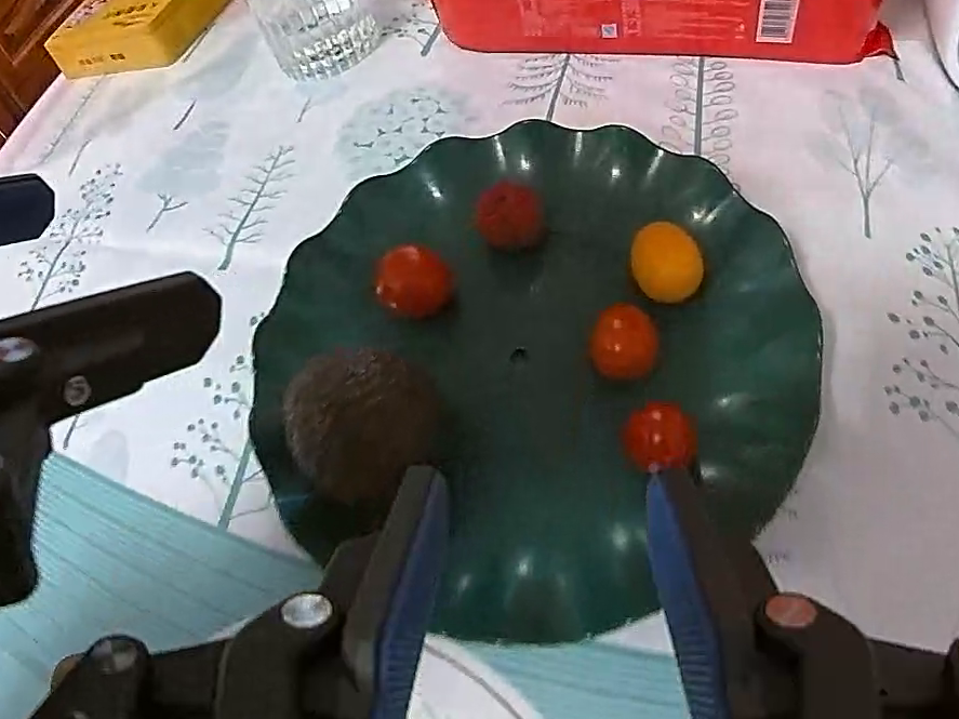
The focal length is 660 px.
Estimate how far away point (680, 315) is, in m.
0.284
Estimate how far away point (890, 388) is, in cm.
25.9
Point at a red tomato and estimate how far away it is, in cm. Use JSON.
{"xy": [413, 283], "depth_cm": 28.4}
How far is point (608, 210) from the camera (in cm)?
31.4
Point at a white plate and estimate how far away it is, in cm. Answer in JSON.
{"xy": [467, 707], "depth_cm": 21.6}
